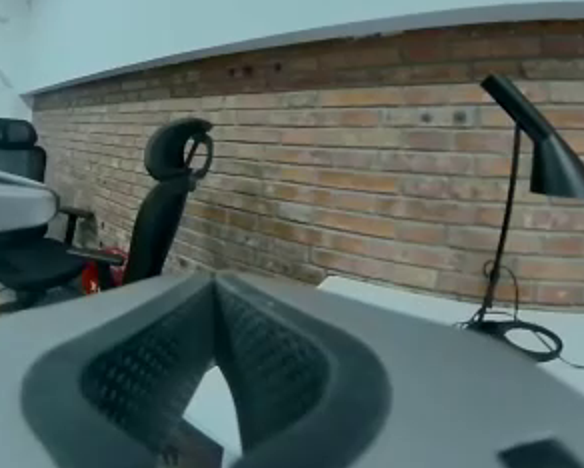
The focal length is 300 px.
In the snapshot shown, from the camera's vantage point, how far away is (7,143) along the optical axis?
1.18 meters

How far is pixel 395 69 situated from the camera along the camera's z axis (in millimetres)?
747

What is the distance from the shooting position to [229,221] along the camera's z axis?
3.511 feet

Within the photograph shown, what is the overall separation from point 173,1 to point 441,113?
101.5cm

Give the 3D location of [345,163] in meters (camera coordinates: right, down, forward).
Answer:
(0.154, -0.193, 0.863)

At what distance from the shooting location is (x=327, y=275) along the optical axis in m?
0.95

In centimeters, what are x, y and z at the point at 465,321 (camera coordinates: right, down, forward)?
(39.6, 21.4, 71.7)

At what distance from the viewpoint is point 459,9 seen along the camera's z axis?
0.54 meters

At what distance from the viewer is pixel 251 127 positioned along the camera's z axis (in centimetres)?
96.6

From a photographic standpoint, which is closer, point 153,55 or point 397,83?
point 397,83

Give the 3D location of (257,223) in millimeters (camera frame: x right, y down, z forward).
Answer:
(-113, -34, 1023)

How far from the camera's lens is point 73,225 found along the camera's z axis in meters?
1.46

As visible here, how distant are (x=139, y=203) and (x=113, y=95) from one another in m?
0.63

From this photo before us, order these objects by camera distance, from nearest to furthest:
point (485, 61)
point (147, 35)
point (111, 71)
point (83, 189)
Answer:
point (485, 61), point (147, 35), point (111, 71), point (83, 189)

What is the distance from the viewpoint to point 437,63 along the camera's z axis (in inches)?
27.61

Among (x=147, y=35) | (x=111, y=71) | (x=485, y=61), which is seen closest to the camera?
(x=485, y=61)

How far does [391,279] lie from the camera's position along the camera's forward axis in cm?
87.5

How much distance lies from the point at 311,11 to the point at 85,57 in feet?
4.39

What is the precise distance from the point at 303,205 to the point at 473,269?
49.0 centimetres

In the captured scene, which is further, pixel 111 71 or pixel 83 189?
pixel 83 189

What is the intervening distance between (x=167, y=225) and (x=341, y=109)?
57.5 cm

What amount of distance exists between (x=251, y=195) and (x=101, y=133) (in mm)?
1048

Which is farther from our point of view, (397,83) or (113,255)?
(113,255)
